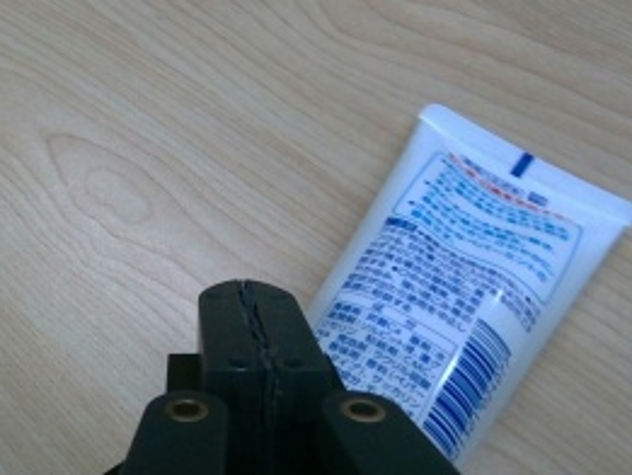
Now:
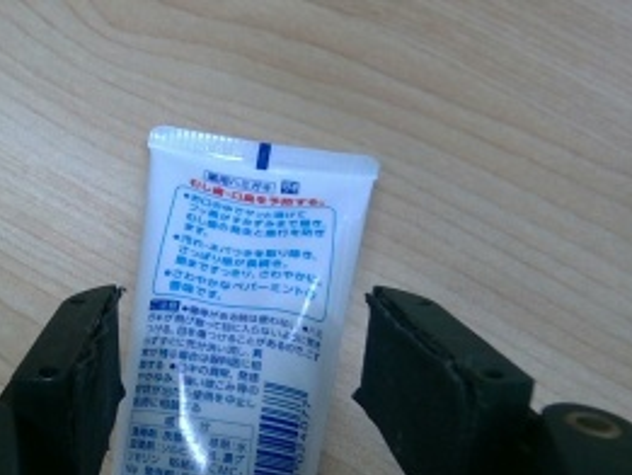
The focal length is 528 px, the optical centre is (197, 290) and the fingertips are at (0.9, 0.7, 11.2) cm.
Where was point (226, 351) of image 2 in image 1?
[449, 278]
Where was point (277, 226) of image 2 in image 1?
[519, 219]
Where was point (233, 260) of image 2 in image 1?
[471, 223]
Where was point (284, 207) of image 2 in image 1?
[529, 209]
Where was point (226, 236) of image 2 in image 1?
[469, 205]
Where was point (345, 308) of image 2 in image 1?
[567, 307]
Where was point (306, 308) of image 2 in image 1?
[534, 285]
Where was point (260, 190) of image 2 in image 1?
[508, 190]
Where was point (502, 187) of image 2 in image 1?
out of view
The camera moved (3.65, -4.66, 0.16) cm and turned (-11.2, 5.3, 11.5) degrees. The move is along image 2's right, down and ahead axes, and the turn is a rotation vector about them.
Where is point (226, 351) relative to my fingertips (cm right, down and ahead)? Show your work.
In image 1: (449, 278)
Lens distortion: small
Corrected for the turn = (449, 278) rotated by (11.2, -5.3, -11.5) degrees = (381, 131)
Disparity in y = 131 - 351 = -220 px
Pixels from centre = 131 - 290 = -159 px
Depth = (focal length * move down - pixels from centre * move ahead) / disparity = (528 * (-4.66) - (-159) * 0.16) / (-220) = (-2460.48 - (-25.44)) / (-220) = -2435.04 / (-220) = 11.1 cm
Right of the camera = (x - centre x) * depth / focal length = (226 - 197) * 11.1 / 528 = 0.6 cm
Down from the camera = (y - centre y) * depth / focal length = (351 - 290) * 11.1 / 528 = 1.3 cm
Offset = (right, down, depth) - fingertips = (0.6, 1.3, 11.1) - (0.9, 0.7, 11.2) = (-0.3, 0.6, -0.1) cm
Between the fingers? yes
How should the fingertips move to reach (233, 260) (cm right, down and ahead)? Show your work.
In image 1: (471, 223)
Lens distortion: small
Corrected for the turn = (471, 223) rotated by (11.2, -5.3, -11.5) degrees = (396, 70)
Disparity in y = 70 - 260 = -190 px
Pixels from centre = 70 - 290 = -220 px
Depth = (focal length * move down - pixels from centre * move ahead) / disparity = (528 * (-4.66) - (-220) * 0.16) / (-190) = (-2460.48 - (-35.2)) / (-190) = -2425.28 / (-190) = 12.8 cm
Right of the camera = (x - centre x) * depth / focal length = (233 - 197) * 12.8 / 528 = 0.9 cm
Down from the camera = (y - centre y) * depth / focal length = (260 - 290) * 12.8 / 528 = -0.7 cm
Offset = (right, down, depth) - fingertips = (0.9, -0.7, 12.8) - (0.9, 0.7, 11.2) = (0.0, -1.4, 1.6) cm
Between the fingers? no
